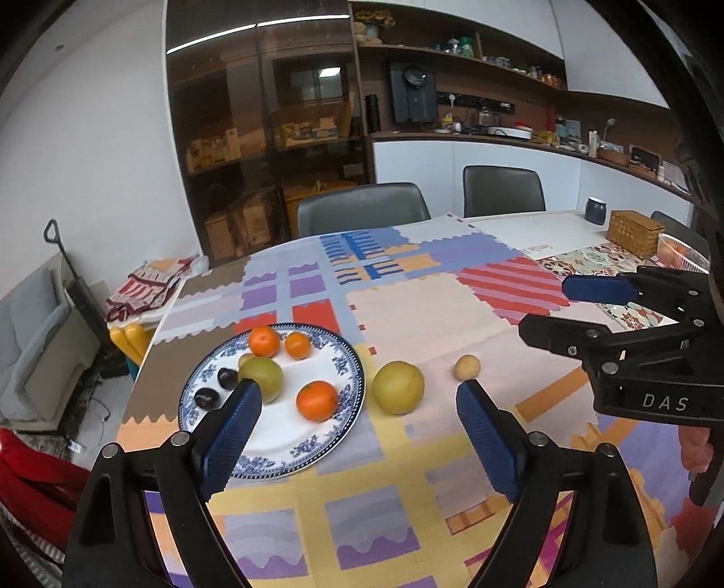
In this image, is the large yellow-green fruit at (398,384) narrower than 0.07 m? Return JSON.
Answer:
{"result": true}
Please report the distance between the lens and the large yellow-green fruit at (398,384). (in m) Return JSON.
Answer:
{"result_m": 0.234}
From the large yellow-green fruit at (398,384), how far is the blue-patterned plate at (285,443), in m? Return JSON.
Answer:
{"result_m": 0.119}
